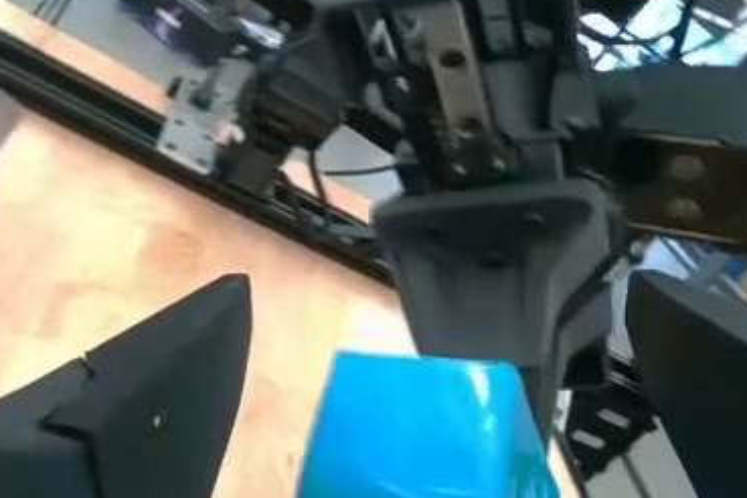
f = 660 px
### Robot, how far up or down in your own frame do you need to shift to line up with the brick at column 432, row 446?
0.3 centimetres down

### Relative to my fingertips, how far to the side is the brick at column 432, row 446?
0.3 centimetres to the left

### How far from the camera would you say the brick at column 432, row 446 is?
8.1 centimetres

